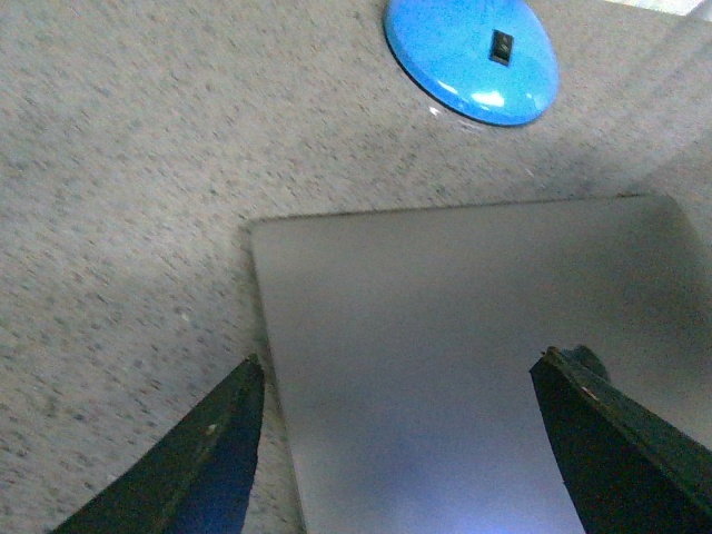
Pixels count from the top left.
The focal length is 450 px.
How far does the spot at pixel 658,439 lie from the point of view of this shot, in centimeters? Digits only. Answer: 7
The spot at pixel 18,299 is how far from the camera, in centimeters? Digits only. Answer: 16
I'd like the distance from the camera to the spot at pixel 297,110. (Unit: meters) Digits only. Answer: 0.24
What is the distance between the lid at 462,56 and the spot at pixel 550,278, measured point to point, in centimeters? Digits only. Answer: 15
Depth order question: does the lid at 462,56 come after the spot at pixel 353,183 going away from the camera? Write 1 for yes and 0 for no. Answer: 1
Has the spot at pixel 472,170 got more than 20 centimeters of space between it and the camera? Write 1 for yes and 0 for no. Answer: 1
